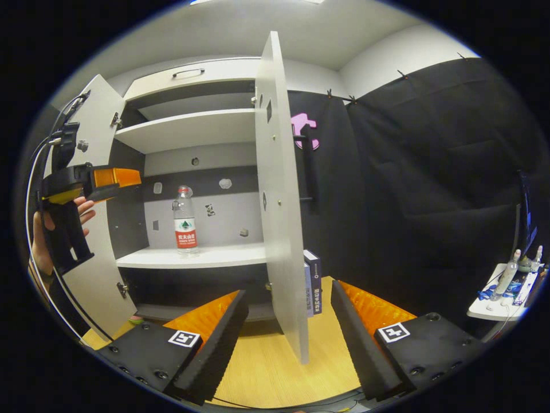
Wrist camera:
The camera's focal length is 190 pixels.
<question>Depth estimate for the spot at [267, 345], please. In inches, please.</question>
<answer>Close to 19.1 in.</answer>
<question>Guess how far the spot at [236, 88] is from the lens. In inches, please.</question>
<answer>The depth is 21.6 in.</answer>
<question>The spot at [281, 115] vs the bottle at [184, 220]: is the first one nearer the camera?</question>
<answer>Yes.</answer>
<question>what depth is the spot at [348, 260] at
In inches, please.</question>
<answer>Looks like 44.1 in.</answer>
<question>Compute the depth of the spot at [305, 229] in camera coordinates. In inches, please.</question>
<answer>Somewhere near 42.0 in.</answer>
<question>Compute the depth of the spot at [356, 176] in camera coordinates. In inches, please.</question>
<answer>Somewhere near 45.8 in.</answer>
<question>Distance of the bottle at [184, 220] relative to the spot at [361, 172]? In inches, please.</question>
<answer>My estimate is 45.5 in.</answer>
<question>How far off is the spot at [361, 172] from whoever took this picture? In inches, please.</question>
<answer>The camera is 46.4 in from the spot at [361, 172].</answer>
